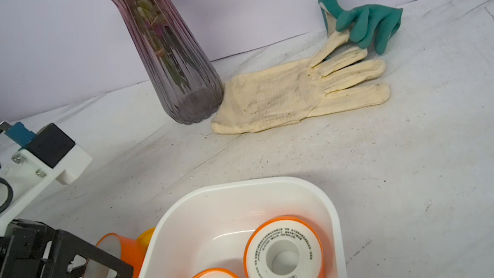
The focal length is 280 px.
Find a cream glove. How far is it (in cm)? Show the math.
Pixel: (288, 93)
Opposite edges: (223, 98), (383, 62)
Apparent span = sqrt((383 - 223)**2 + (98 - 62)**2) = 164 px
Actual span ~ 23.4 cm
Depth = focal length * actual span / apparent span = 280 * 23.4 / 164 = 40.0 cm
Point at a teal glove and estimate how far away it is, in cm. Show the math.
Pixel: (378, 20)
Opposite edges: (319, 4), (394, 33)
Apparent span = sqrt((394 - 319)**2 + (33 - 4)**2) = 80 px
Actual span ~ 11.9 cm
Depth = focal length * actual span / apparent span = 280 * 11.9 / 80 = 41.6 cm
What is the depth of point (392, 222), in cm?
26.1
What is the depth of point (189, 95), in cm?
41.9
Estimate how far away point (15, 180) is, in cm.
22.9
